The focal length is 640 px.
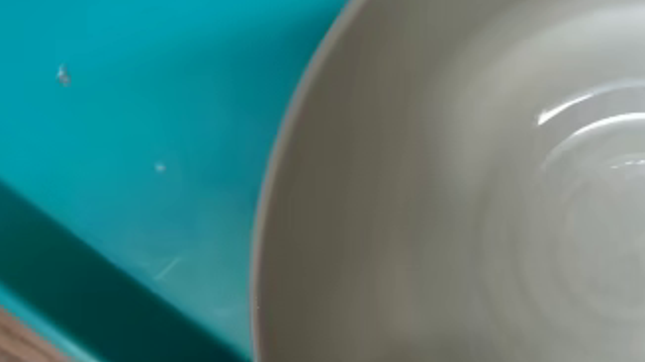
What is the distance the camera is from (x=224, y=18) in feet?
0.416

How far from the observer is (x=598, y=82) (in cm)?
10.7

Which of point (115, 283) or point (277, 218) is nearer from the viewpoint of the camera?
point (277, 218)

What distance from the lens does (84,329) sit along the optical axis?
0.126m

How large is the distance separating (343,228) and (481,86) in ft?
0.113

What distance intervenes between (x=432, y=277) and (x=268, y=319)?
0.036 metres

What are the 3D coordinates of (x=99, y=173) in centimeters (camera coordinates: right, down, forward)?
(-4.6, -0.2, 13.5)

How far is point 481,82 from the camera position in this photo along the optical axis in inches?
4.15

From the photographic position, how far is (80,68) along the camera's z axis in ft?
0.436

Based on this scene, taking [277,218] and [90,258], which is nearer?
[277,218]

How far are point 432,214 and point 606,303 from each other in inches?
1.39

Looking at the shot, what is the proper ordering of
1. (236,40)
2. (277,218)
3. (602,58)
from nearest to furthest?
(277,218)
(602,58)
(236,40)

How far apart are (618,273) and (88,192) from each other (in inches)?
4.13

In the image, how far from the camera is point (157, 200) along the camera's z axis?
0.437 ft

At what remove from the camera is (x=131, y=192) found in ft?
0.440

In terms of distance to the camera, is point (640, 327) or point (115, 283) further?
point (115, 283)

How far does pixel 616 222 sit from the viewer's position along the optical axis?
10.9 cm

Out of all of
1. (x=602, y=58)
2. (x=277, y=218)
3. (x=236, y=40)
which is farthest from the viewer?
(x=236, y=40)

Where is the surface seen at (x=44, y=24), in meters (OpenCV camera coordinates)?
(-0.057, -0.032, 0.133)

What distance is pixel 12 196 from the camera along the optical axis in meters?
0.137

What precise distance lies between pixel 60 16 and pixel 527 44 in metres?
0.092

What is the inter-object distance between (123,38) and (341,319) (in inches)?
2.94

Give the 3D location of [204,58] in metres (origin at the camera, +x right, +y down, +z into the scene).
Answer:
(-0.023, -0.024, 0.128)
